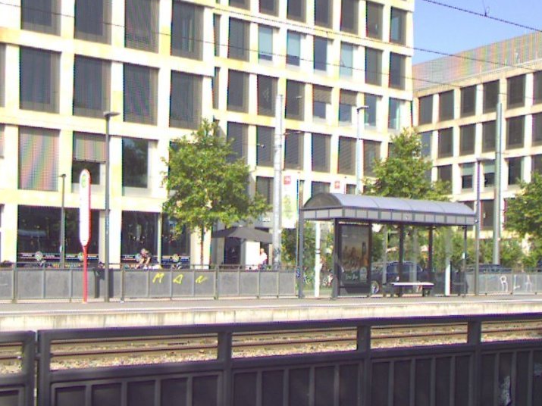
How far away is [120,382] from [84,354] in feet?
16.6

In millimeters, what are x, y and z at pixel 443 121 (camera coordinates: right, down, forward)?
(17572, -7995, 80853)

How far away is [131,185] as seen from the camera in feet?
129

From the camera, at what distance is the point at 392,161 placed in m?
41.7

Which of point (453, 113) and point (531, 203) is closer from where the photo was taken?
point (531, 203)

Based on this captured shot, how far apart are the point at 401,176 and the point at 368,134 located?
2429cm

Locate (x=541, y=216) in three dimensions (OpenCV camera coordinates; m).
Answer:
(16.86, 0.92, 49.40)

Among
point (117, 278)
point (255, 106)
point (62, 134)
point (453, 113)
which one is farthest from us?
point (453, 113)

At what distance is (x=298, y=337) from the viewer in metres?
13.7

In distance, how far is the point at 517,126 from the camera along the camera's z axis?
74218mm

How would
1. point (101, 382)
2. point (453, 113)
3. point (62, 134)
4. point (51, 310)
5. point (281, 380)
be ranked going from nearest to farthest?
point (101, 382) → point (281, 380) → point (51, 310) → point (62, 134) → point (453, 113)

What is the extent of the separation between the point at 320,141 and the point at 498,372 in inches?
2287

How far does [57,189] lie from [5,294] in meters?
20.1

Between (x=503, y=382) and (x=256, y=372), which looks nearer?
(x=503, y=382)

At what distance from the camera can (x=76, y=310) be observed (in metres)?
13.5

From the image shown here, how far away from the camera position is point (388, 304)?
18.5 m

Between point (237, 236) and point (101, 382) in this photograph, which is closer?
point (101, 382)

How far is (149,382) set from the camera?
6.10m

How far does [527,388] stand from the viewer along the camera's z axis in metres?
3.85

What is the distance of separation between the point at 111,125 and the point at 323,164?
86.9ft

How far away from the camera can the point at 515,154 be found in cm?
7346

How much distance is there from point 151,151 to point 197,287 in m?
20.9

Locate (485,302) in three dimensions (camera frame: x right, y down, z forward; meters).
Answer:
(5.69, 2.61, 20.69)
